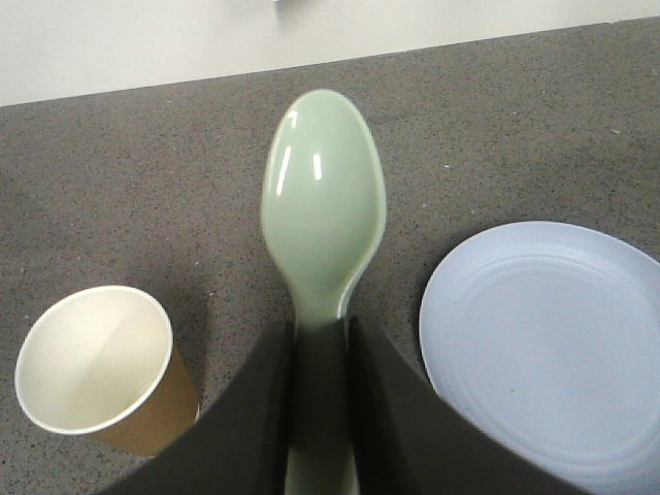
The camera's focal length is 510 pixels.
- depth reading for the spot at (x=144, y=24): 56.7 cm
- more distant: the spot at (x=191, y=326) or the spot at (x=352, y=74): the spot at (x=352, y=74)
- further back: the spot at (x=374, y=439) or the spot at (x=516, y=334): the spot at (x=516, y=334)
